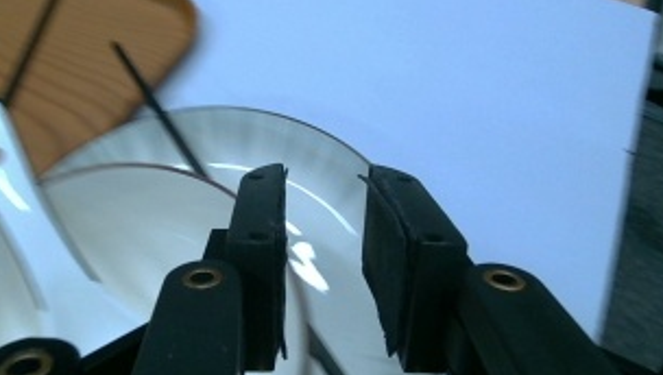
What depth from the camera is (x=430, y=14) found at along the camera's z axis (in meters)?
0.30

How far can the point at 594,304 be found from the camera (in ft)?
0.71

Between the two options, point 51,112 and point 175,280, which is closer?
point 175,280

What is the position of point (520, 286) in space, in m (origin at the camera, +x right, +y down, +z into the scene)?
(0.027, 0.015, 0.072)

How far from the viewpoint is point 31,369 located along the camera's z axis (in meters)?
0.06

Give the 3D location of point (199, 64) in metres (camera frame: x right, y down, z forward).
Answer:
(-0.076, -0.071, 0.267)

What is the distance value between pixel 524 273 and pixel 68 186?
132mm

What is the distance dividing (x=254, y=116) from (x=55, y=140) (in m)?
0.11

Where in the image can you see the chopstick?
(151,99)

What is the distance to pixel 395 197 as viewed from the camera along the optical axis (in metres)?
0.09

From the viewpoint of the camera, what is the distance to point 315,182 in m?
0.21

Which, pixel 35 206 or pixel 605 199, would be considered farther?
pixel 605 199

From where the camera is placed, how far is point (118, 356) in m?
0.06

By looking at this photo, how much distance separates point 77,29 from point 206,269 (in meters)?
0.26

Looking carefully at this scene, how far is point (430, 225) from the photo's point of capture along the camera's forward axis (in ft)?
0.27

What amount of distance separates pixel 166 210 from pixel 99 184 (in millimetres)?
24

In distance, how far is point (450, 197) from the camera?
236 mm
